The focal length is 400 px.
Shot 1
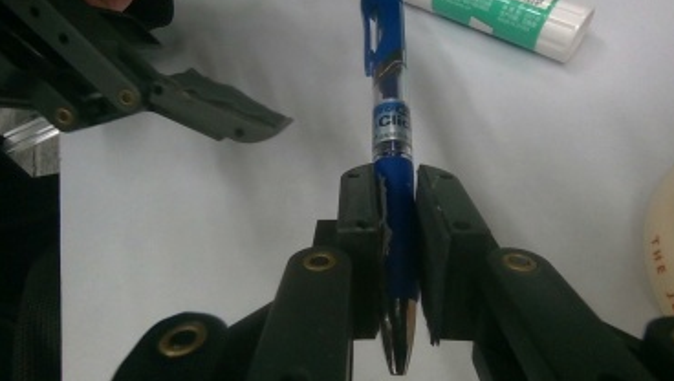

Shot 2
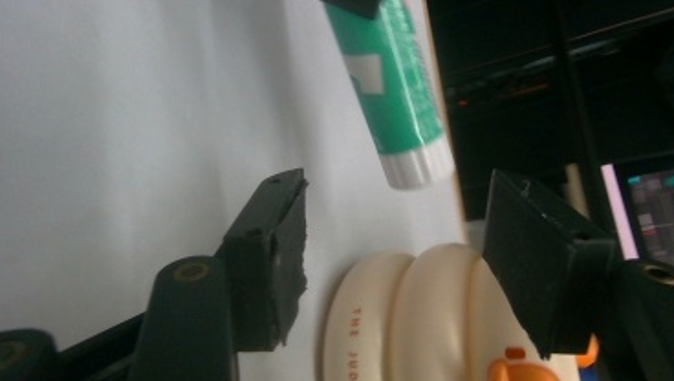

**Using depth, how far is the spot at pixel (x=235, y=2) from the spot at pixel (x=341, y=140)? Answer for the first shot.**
13.4 cm.

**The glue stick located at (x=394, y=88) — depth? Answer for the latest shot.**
12.3 cm.

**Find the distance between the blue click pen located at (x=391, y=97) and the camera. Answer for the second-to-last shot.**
10.1 cm.

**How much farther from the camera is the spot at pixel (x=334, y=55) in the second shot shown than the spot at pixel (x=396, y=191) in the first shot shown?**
14.7 cm.

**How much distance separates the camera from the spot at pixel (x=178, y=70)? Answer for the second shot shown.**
13.8 cm.

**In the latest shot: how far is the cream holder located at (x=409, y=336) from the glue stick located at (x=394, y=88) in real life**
9.2 cm.

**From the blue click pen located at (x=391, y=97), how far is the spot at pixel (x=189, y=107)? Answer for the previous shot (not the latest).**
6.3 cm.

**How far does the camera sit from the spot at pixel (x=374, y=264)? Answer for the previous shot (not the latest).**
7.4 cm.

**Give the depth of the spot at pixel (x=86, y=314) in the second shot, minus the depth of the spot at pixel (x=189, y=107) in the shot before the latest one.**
-2.1 cm.

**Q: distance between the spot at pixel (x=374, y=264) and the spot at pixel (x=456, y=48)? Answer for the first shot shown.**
16.1 cm.

